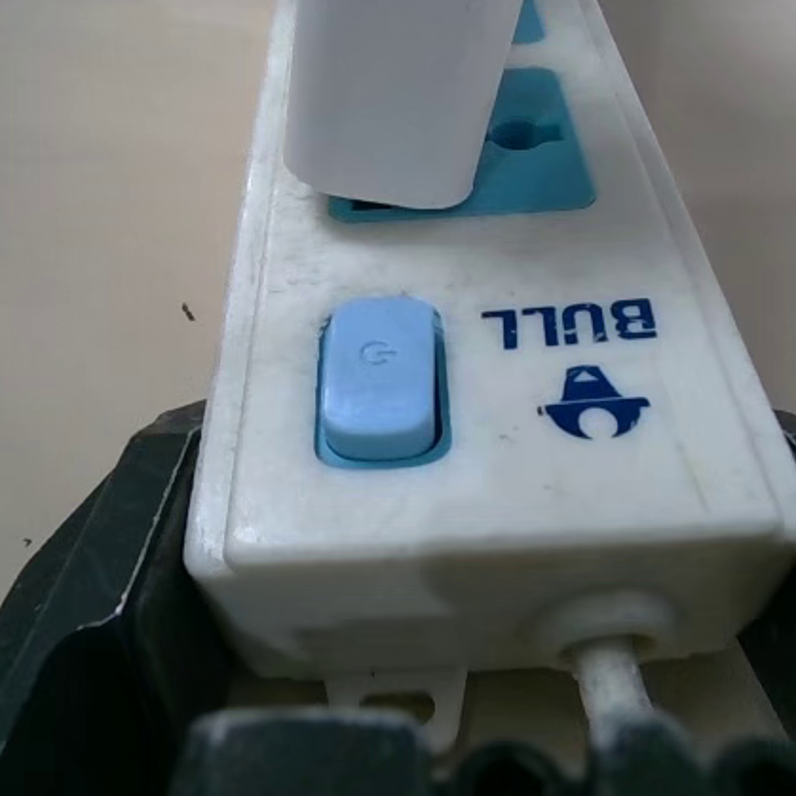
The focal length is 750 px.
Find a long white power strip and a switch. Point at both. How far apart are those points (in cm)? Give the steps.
Long white power strip: pixel (599, 492), depth: about 6.4 cm
Switch: pixel (379, 341), depth: about 7.1 cm
Offset across the image: about 2.3 cm
Depth offset = 7.1 - 6.4 = 0.7 cm
Total distance = sqrt(offset across the image^2 + depth offset^2) = sqrt(2.3^2 + 0.7^2) = 2.4 cm
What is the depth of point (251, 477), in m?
0.065
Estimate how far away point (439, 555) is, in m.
0.062
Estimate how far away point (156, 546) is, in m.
0.064
